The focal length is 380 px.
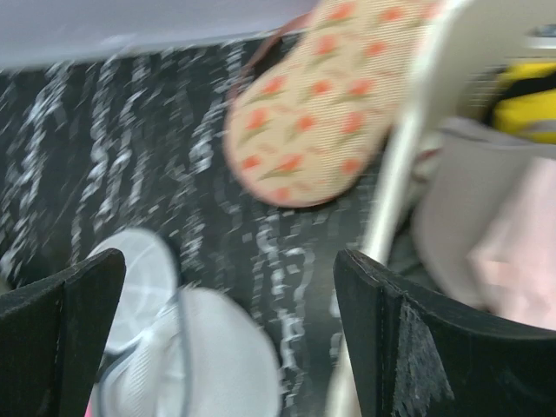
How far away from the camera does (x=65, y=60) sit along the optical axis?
0.622 meters

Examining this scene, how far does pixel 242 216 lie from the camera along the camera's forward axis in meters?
0.474

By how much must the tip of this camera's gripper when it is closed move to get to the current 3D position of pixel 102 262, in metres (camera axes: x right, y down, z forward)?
(-0.038, -0.001, -0.028)

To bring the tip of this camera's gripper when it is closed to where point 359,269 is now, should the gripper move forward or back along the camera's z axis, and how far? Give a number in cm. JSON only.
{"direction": "back", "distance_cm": 2.8}

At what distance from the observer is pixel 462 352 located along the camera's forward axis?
67mm

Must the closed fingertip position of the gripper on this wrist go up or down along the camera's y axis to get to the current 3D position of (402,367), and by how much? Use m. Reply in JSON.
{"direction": "down", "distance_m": 0.019}

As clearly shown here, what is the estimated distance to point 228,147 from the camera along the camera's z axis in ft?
1.493

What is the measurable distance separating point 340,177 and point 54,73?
535mm

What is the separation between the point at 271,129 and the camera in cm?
44.9

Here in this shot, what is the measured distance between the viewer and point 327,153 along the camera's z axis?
431mm

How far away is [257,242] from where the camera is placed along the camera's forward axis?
0.461 meters

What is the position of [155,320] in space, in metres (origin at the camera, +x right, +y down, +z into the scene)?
(-0.143, 0.131, 0.429)

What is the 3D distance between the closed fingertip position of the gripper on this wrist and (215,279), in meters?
0.327

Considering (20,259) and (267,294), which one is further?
(20,259)

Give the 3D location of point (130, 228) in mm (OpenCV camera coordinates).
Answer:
(-204, 28, 507)

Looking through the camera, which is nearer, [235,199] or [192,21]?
[235,199]

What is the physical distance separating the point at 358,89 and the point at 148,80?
32.2 centimetres

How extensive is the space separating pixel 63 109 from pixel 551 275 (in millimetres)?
661

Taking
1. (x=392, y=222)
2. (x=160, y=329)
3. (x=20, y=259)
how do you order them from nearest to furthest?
1. (x=392, y=222)
2. (x=160, y=329)
3. (x=20, y=259)

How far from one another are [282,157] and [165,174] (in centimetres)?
17.9

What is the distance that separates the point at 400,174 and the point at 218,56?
37.3 cm

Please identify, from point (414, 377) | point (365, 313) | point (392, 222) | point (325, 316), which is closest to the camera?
point (414, 377)

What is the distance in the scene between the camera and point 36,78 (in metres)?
0.627

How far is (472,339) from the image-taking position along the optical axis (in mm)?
64

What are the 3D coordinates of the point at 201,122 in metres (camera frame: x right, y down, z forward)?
(-0.108, -0.121, 0.524)

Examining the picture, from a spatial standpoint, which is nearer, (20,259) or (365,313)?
(365,313)

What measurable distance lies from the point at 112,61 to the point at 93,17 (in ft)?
0.218
